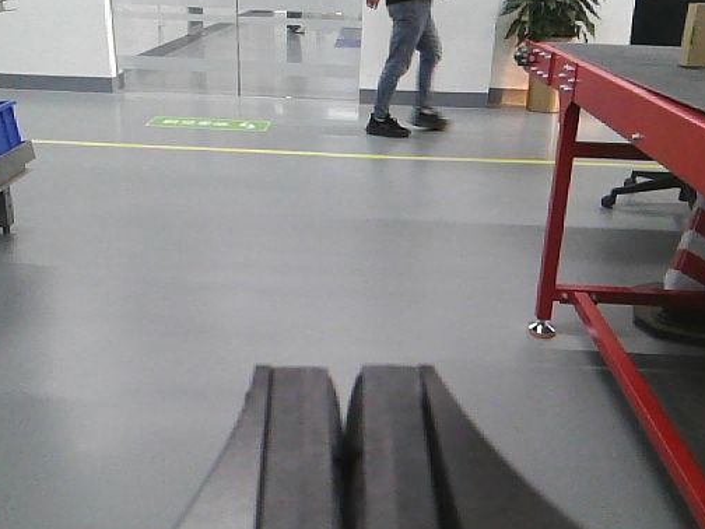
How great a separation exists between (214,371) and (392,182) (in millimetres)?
1746

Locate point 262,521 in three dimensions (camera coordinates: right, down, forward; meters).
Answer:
(-0.011, 0.031, 0.084)

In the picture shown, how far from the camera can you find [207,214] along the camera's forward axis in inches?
111.11

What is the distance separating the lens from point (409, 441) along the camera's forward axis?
0.098m

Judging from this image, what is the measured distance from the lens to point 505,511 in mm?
84

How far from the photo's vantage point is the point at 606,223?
2.885 m

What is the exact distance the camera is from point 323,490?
3.50 inches

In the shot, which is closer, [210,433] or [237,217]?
[210,433]

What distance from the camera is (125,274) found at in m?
2.271

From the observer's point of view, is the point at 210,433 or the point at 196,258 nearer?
the point at 210,433

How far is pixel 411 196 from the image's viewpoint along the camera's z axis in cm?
311.5

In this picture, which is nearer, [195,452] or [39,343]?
[195,452]

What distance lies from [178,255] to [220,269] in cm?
19.8

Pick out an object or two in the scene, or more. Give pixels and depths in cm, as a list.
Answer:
- red table [652, 70]: 168.5 cm

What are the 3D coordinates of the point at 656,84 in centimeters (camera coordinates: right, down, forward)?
(64.7, -38.4, 145.9)

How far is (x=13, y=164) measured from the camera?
2.262m

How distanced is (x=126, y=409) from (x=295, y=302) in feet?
2.177

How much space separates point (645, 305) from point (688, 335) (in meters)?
0.165
